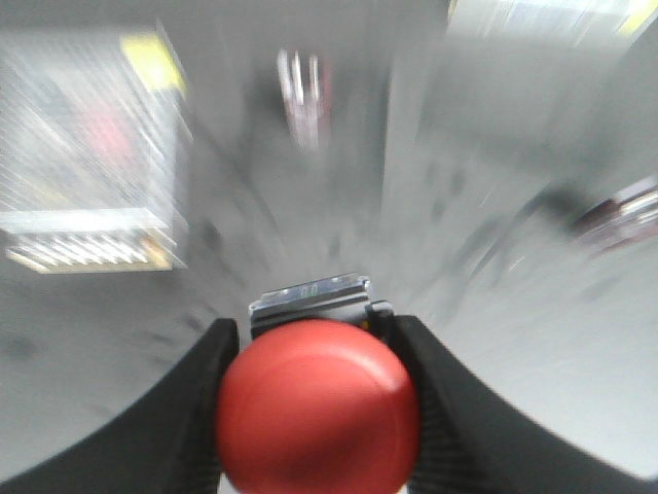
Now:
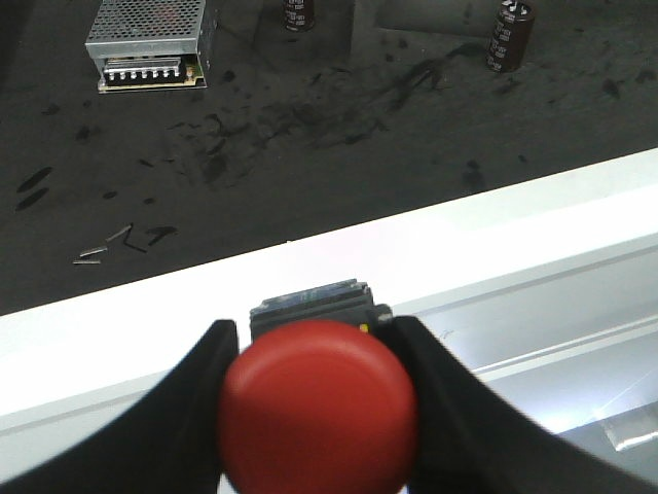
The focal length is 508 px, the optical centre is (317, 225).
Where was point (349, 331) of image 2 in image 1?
moved
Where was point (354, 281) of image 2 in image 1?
moved
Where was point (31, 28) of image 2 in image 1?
out of view
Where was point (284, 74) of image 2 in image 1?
[289, 237]
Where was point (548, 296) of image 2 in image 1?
out of view
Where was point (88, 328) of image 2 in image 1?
out of view
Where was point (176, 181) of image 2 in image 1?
hidden
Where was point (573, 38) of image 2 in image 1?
out of view
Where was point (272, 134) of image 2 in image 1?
hidden
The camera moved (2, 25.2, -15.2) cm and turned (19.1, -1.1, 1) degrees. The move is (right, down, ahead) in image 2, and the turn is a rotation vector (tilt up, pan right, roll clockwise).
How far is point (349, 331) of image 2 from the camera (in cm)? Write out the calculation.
In image 1: it moved, so can't triangulate
Depth: about 9.7 cm
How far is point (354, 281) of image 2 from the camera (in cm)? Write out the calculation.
In image 1: it moved, so can't triangulate
Depth: about 14.4 cm
